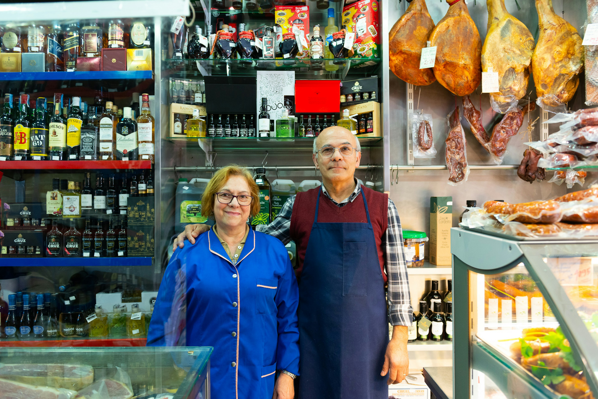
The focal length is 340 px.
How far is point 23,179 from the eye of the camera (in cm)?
218

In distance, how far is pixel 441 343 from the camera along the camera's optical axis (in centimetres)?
246

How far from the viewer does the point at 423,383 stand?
2.46m

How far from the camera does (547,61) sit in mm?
2342

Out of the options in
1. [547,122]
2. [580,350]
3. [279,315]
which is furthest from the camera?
[547,122]

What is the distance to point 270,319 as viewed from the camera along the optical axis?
149cm

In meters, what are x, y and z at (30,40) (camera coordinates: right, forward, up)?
(-1.66, 2.12, 0.98)

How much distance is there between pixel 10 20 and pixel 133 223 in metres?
1.35

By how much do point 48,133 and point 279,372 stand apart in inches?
79.7

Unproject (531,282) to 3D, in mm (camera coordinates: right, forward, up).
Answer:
(593, 879, -212)

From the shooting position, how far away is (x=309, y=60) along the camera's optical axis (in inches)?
93.5

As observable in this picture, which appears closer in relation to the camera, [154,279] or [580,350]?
[580,350]

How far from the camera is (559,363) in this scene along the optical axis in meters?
0.82

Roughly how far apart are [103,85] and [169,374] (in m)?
2.11

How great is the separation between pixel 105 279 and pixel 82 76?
1.35 meters

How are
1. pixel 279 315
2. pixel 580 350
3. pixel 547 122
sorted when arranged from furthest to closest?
pixel 547 122 > pixel 279 315 > pixel 580 350

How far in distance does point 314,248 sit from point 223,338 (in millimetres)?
577

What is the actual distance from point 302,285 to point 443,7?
2.52 m

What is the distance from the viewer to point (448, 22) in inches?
94.4

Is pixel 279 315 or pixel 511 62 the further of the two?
pixel 511 62

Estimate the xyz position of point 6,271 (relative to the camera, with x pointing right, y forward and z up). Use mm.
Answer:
(-1879, 2213, -463)

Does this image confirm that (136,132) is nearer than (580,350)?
No

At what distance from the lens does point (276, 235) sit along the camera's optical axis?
1.82m
